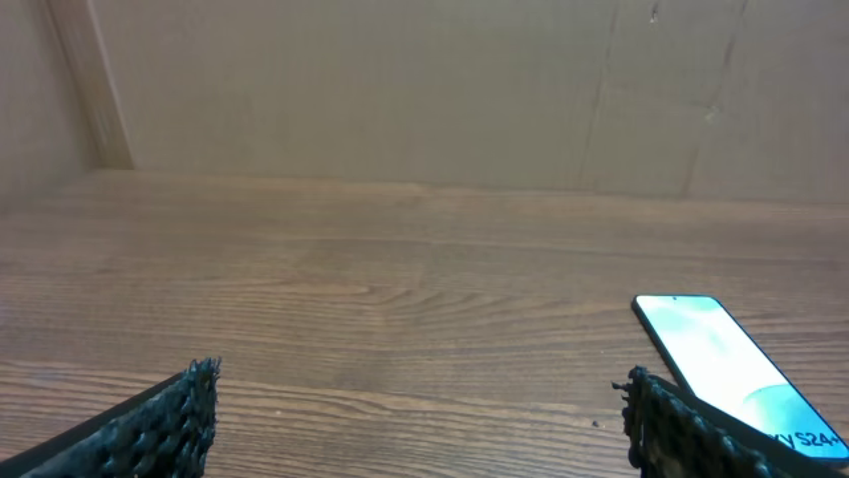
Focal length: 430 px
Measure how far the phone @ (723, 369) is from the gripper's fingertips. Answer in centimeters.
Answer:
31.4
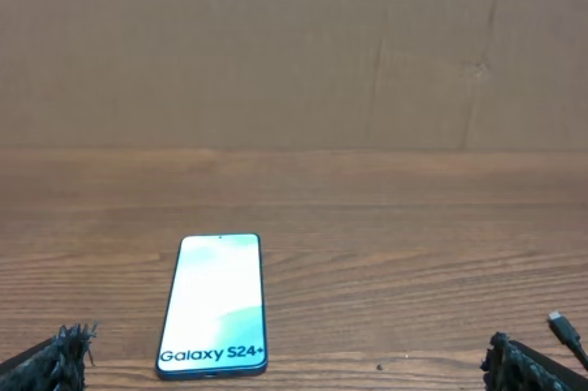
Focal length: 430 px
Measure how far the phone @ (213, 343) is from the gripper's fingertips. Answer in centimeters.
Answer:
21.9
